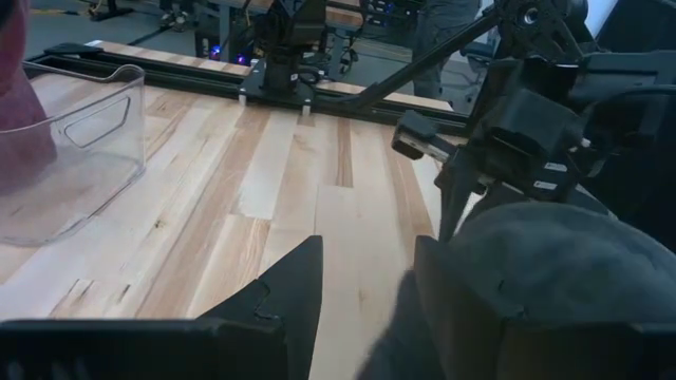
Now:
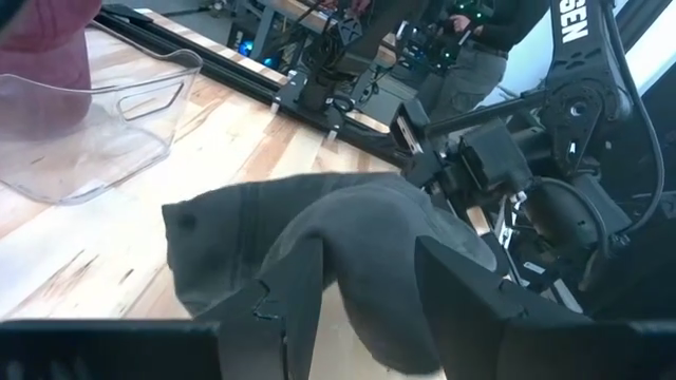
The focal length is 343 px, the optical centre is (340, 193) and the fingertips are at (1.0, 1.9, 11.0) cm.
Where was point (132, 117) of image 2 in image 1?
[86, 143]
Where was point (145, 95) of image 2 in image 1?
[91, 118]
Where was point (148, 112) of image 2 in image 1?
[102, 134]
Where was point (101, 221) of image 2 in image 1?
[91, 248]
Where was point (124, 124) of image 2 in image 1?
[82, 152]
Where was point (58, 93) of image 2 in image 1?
[2, 138]
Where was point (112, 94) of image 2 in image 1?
[53, 125]
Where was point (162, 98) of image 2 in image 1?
[112, 118]
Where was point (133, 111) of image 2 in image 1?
[86, 137]
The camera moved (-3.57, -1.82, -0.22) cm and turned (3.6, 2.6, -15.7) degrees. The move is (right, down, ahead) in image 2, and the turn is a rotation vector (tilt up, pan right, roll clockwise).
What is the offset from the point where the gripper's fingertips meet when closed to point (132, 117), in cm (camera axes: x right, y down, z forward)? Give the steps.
Match in image 1: (86, 143)
Lens distortion: small
Corrected for the turn = (86, 143) rotated by (-3.6, -2.6, 15.7) degrees = (86, 93)
Parallax in x = 86 - 132 = -46 px
Pixels from centre = 86 - 340 = -254 px
Depth = (focal length * move right - pixels from centre * move ahead) / parallax = (343 * (-3.57) - (-254) * (-0.22)) / (-46) = (-1224.51 - 55.88) / (-46) = -1280.39 / (-46) = 27.8 cm
Right of the camera = (x - centre x) * depth / focal length = (132 - 340) * 27.8 / 343 = -16.9 cm
Down from the camera = (y - centre y) * depth / focal length = (117 - 193) * 27.8 / 343 = -6.2 cm
Offset = (right, down, depth) - fingertips = (-16.9, -6.2, 27.8) - (1.0, 1.9, 11.0) = (-17.9, -8.1, 16.8) cm
Between the fingers? no
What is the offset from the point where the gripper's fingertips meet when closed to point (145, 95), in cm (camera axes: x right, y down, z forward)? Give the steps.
Match in image 1: (91, 118)
Lens distortion: small
Corrected for the turn = (91, 118) rotated by (-3.6, -2.6, 15.7) degrees = (99, 71)
Parallax in x = 99 - 145 = -46 px
Pixels from centre = 99 - 340 = -241 px
Depth = (focal length * move right - pixels from centre * move ahead) / parallax = (343 * (-3.57) - (-241) * (-0.22)) / (-46) = (-1224.51 - 53.02) / (-46) = -1277.53 / (-46) = 27.8 cm
Right of the camera ~ -16.0 cm
Down from the camera ~ -8.1 cm
Offset = (right, down, depth) - fingertips = (-16.0, -8.1, 27.8) - (1.0, 1.9, 11.0) = (-17.0, -10.0, 16.8) cm
Between the fingers? no
